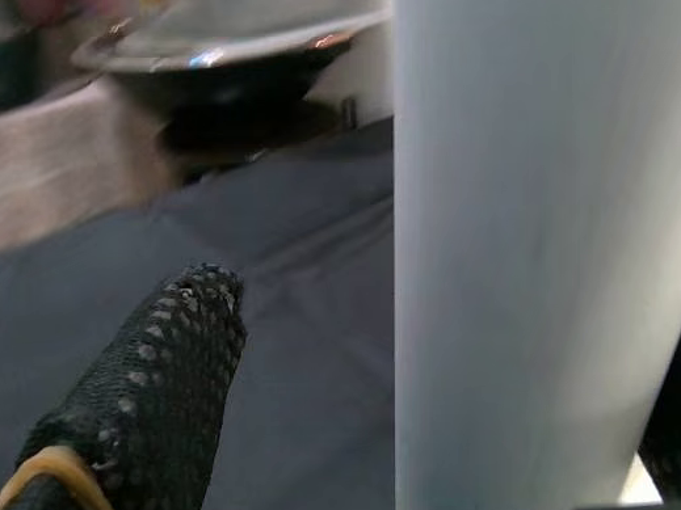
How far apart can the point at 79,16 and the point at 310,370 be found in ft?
3.068

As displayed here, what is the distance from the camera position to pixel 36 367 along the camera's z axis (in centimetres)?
28.8

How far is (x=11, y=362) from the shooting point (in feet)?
0.956

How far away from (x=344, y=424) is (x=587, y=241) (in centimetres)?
21.8

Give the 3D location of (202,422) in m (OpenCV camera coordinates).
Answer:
(-0.019, 0.023, 0.072)

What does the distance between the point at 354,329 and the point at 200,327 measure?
247mm

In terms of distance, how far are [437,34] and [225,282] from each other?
0.054m

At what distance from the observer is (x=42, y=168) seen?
34.98 inches

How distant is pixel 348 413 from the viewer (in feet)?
0.873

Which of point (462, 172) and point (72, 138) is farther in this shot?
point (72, 138)

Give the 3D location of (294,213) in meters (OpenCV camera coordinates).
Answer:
(-0.038, -0.035, 0.453)

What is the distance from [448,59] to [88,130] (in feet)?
3.211

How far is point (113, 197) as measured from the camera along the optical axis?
0.979 meters

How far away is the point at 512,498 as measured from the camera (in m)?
0.077

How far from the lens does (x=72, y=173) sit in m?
0.919

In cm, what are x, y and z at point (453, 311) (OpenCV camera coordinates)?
(1.5, 0.7, 6.8)

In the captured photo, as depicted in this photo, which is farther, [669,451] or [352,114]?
[352,114]

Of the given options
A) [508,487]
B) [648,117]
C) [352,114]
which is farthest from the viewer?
[352,114]

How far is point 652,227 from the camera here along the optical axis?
6.0 cm

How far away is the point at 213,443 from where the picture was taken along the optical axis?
0.247 ft

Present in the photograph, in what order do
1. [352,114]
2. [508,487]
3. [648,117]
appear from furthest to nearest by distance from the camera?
[352,114]
[508,487]
[648,117]

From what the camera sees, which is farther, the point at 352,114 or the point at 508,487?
the point at 352,114

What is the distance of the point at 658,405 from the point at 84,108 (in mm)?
990
